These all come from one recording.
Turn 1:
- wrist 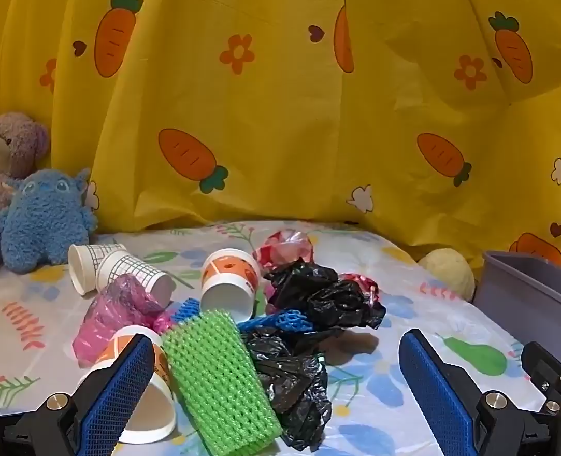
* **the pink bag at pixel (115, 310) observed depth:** 263 millimetres
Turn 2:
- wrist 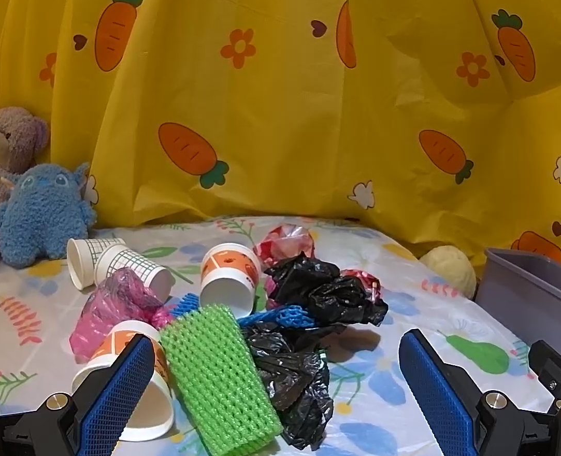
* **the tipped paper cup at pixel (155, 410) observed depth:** 175 millimetres
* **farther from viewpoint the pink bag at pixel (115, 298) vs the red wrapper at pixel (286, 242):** the red wrapper
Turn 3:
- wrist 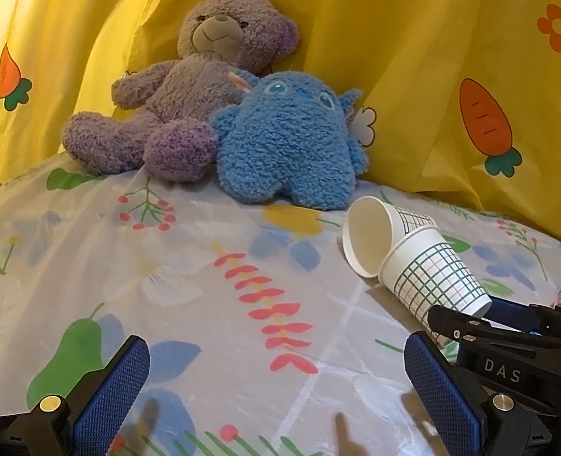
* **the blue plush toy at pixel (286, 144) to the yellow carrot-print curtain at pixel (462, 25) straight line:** 267 millimetres
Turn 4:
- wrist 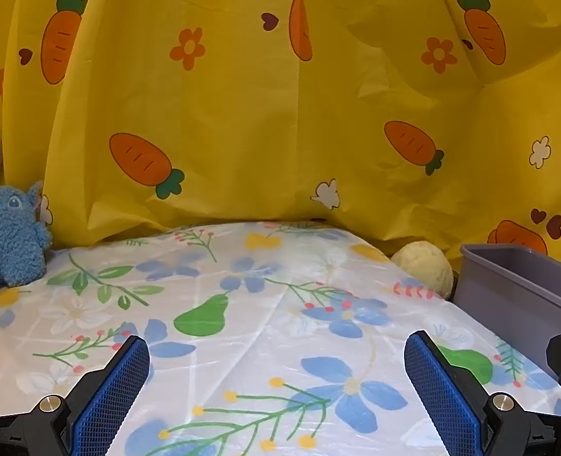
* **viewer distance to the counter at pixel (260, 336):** 319 millimetres
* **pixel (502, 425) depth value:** 51 millimetres
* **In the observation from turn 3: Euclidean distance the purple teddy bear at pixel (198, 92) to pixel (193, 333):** 366 millimetres
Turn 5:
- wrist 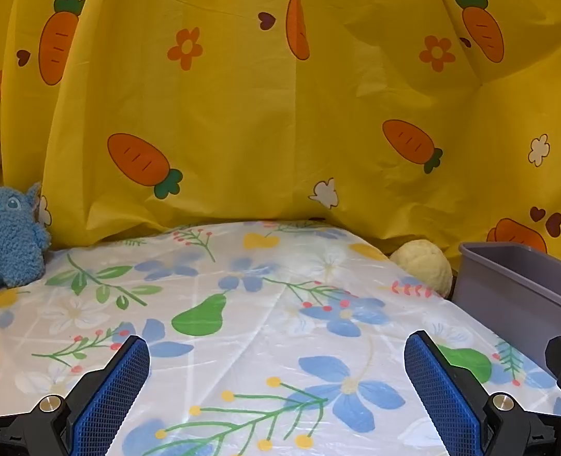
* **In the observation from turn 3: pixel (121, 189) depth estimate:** 325 millimetres
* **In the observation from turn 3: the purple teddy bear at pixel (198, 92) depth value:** 429 millimetres
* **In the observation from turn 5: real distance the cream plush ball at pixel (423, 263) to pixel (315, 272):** 237 millimetres
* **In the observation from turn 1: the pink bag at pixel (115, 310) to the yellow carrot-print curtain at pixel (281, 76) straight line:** 454 millimetres
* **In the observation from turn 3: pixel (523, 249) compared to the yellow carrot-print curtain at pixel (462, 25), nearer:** the yellow carrot-print curtain at pixel (462, 25)
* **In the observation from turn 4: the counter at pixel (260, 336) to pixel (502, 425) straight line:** 286 millimetres
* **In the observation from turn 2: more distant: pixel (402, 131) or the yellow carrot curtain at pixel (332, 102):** pixel (402, 131)
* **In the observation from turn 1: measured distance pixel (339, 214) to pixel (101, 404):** 589 millimetres
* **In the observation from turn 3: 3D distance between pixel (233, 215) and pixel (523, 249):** 393 millimetres
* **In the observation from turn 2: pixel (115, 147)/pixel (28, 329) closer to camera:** pixel (28, 329)
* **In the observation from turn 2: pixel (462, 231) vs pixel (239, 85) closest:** pixel (239, 85)
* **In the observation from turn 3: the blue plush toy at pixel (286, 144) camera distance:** 345 millimetres
